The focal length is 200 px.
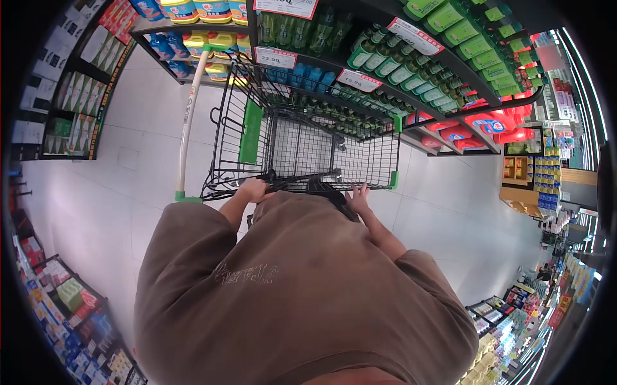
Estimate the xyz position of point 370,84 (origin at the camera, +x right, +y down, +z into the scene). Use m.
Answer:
(0.206, -0.362, 0.589)

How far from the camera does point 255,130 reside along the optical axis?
2.638ft

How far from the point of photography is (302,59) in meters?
0.570

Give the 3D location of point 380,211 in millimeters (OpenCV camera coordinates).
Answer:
(625, 184, 1683)

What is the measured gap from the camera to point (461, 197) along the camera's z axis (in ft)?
5.382

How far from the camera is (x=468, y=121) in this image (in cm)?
71.3

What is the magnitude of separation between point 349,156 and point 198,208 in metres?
1.289

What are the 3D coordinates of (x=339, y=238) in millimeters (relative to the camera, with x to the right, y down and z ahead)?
(55, 90, 365)

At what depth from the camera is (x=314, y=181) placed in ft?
5.069

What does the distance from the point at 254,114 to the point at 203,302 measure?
0.752 m

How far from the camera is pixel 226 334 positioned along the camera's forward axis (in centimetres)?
13.3

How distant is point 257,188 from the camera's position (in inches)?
24.86

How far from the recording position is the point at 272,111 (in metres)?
1.003

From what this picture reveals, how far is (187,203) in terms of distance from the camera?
31.6 centimetres

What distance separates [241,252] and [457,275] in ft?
9.302
